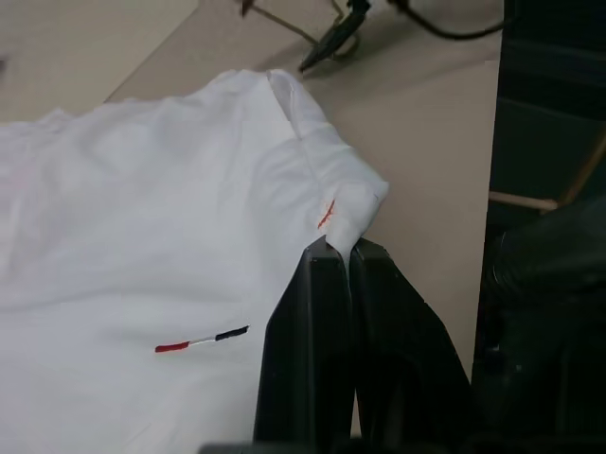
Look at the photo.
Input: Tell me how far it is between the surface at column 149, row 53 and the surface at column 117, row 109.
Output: around 0.174 meters
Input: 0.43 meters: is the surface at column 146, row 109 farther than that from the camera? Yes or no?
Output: no
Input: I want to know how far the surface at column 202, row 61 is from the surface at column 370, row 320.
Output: around 0.410 meters
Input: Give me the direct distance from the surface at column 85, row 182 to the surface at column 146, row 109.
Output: around 0.078 meters
